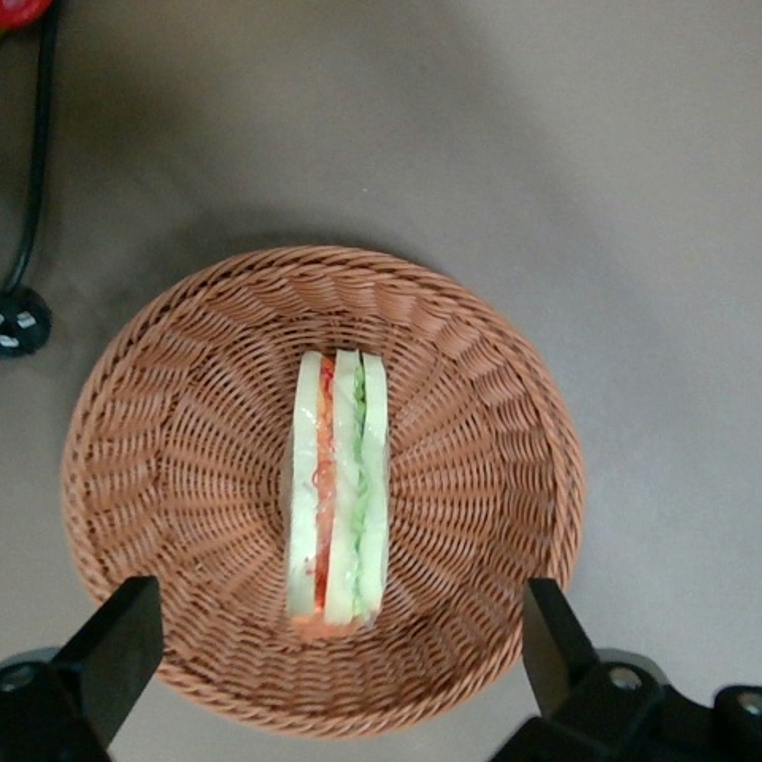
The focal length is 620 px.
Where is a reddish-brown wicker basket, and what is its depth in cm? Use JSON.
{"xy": [184, 431], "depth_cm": 38.0}
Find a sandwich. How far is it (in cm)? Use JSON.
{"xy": [338, 491], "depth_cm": 30.2}
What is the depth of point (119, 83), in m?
0.351
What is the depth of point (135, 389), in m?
0.348
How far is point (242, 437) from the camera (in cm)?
37.7
